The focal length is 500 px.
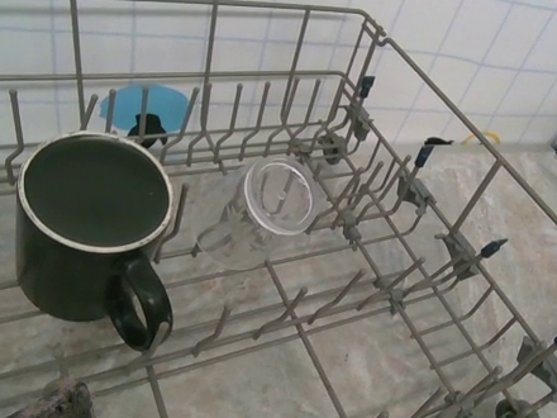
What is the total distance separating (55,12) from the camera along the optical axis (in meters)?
0.443

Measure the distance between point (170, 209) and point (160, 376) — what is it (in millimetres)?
133

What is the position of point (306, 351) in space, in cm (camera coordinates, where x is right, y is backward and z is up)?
(2.3, -39.3, -11.4)

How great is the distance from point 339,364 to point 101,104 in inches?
13.44

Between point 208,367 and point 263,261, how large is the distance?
93 mm

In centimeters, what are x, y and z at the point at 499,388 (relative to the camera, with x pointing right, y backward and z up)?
(17.0, -35.9, -13.8)

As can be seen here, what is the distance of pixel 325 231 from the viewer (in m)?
0.487

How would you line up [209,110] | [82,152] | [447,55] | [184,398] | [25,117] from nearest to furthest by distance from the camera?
[82,152] → [184,398] → [25,117] → [209,110] → [447,55]

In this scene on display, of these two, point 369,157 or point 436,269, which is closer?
point 436,269

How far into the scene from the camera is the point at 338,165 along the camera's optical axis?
58.0cm

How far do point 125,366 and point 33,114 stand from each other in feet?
0.960

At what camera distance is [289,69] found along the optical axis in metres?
0.545

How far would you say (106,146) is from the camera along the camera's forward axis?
0.983 feet

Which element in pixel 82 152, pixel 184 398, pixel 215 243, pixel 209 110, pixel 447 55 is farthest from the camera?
pixel 447 55

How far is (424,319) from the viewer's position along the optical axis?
43.9 centimetres

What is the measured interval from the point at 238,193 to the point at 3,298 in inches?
7.57

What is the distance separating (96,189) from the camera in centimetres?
28.4

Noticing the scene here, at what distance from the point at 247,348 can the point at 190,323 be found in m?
0.049

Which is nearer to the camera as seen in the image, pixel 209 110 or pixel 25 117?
pixel 25 117

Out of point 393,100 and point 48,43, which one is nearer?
point 48,43

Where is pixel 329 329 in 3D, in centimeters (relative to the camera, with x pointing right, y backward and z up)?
(4.3, -41.2, -10.2)

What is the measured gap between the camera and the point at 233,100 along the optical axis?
1.805 ft

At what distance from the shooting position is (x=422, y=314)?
44.3 centimetres
